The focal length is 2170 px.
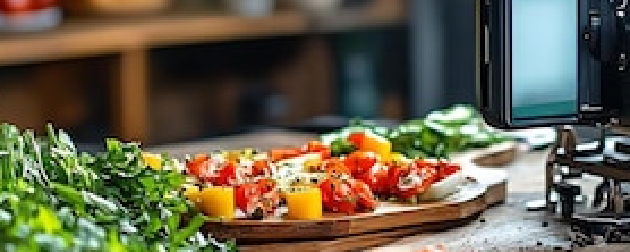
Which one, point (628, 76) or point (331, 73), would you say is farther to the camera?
point (331, 73)

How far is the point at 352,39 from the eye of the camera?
6585mm

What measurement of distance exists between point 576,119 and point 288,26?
3217mm

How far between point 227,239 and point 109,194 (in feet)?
0.58

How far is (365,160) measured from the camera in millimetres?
3164

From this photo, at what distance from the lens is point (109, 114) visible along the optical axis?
6017 mm

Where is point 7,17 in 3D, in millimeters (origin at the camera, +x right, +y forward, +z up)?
(-815, 5720, 289)

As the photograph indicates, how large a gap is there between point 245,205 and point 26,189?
14.4 inches

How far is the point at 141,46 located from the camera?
5.90m

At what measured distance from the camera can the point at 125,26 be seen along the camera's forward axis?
5.87 metres

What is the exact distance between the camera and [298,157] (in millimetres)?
3357

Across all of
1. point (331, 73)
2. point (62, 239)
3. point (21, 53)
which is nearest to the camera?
point (62, 239)

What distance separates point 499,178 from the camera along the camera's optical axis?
327 cm

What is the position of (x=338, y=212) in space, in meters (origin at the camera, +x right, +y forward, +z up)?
(0.03, 2.98, -0.12)

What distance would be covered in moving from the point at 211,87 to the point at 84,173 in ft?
12.1

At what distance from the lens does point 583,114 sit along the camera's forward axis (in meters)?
3.07

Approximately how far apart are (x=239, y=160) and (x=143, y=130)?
111 inches

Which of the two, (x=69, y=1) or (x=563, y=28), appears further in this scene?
(x=69, y=1)

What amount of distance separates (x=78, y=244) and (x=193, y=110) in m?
4.06

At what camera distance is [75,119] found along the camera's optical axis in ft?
20.2

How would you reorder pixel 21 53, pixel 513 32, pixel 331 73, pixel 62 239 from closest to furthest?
pixel 62 239
pixel 513 32
pixel 21 53
pixel 331 73

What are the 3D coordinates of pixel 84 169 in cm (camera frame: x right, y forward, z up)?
(-31, 287, -6)

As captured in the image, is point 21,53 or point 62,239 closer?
point 62,239
